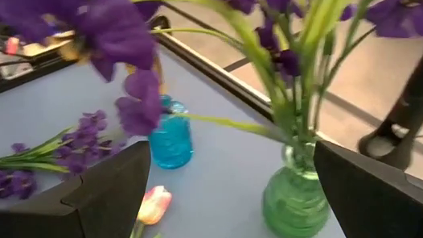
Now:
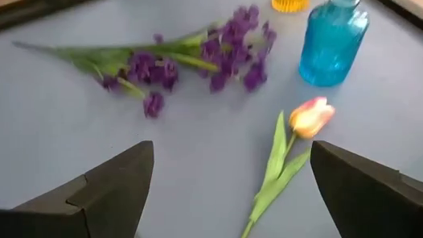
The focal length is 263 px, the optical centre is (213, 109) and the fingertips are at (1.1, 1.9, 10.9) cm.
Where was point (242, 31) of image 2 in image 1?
[91, 133]
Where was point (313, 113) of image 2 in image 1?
[151, 202]
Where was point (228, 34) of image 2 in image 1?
[79, 138]
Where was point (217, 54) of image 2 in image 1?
[71, 157]
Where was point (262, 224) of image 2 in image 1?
out of view
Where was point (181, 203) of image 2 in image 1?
out of view
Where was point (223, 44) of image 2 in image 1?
[76, 148]
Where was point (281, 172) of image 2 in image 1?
out of view
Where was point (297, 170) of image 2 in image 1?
out of view
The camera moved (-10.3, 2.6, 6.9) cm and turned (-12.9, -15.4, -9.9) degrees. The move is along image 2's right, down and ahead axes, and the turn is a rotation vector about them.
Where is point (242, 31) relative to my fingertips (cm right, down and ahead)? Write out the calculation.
Same point in image 1: (91, 133)
Lens distortion: small
Without the rotation = (91, 133) rotated by (12.9, 15.4, 9.9) degrees = (171, 60)
Parallax in x = 171 − 242 = -71 px
Pixels from centre = 171 − 213 = -42 px
Depth = (focal length × move right − pixels from centre × move ahead) / parallax = (263 × (-10.3) − (-42) × 6.9) / (-71) = (-2708.9 − (-289.8)) / (-71) = -2419.1 / (-71) = 34.1 cm
Right of the camera = (x − centre x) × depth / focal length = (242 − 213) × 34.1 / 263 = 3.8 cm
Down from the camera = (y − centre y) × depth / focal length = (31 − 109) × 34.1 / 263 = -10.1 cm
From the fingertips = (right, down, depth) − fingertips = (3.8, -10.1, 34.1) − (1.1, 1.9, 10.9) = (2.7, -12.0, 23.2) cm
Between the fingers? no
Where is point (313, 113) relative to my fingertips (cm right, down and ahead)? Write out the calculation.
Same point in image 1: (151, 202)
Lens distortion: small
Without the rotation = (151, 202) rotated by (12.9, 15.4, 9.9) degrees = (215, 132)
Parallax in x = 215 − 313 = -98 px
Pixels from centre = 215 − 213 = 2 px
Depth = (focal length × move right − pixels from centre × move ahead) / parallax = (263 × (-10.3) − 2 × 6.9) / (-98) = (-2708.9 − 13.8) / (-98) = -2722.7 / (-98) = 27.8 cm
Right of the camera = (x − centre x) × depth / focal length = (313 − 213) × 27.8 / 263 = 10.6 cm
Down from the camera = (y − centre y) × depth / focal length = (113 − 109) × 27.8 / 263 = 0.4 cm
From the fingertips = (right, down, depth) − fingertips = (10.6, 0.4, 27.8) − (1.1, 1.9, 10.9) = (9.5, -1.5, 16.9) cm
Between the fingers? no
